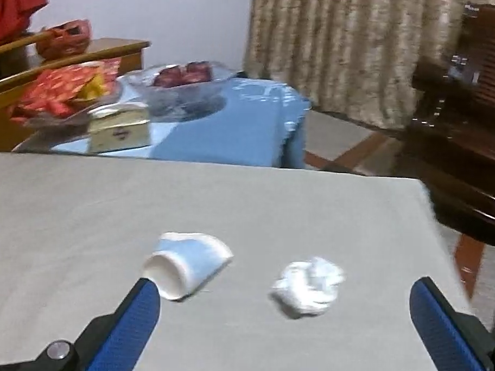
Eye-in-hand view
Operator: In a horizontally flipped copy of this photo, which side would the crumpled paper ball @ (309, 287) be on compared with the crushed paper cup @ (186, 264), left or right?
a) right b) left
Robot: b) left
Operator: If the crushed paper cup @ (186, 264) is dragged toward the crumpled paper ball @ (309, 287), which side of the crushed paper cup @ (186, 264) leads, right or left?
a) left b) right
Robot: b) right
